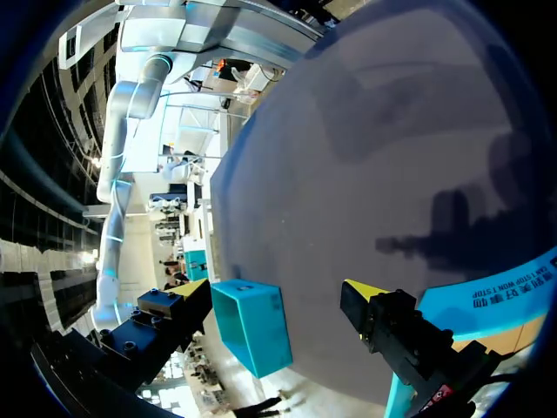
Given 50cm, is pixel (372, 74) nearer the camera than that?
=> Yes.
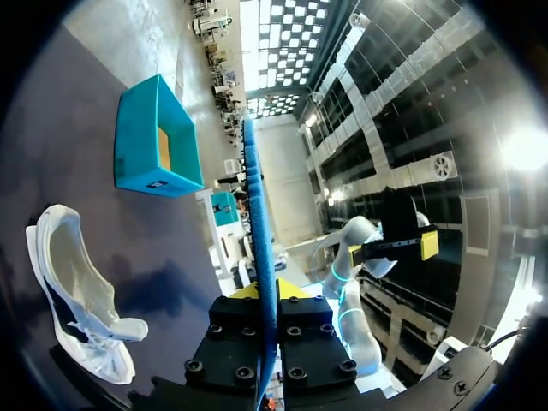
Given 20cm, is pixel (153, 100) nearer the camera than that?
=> No.
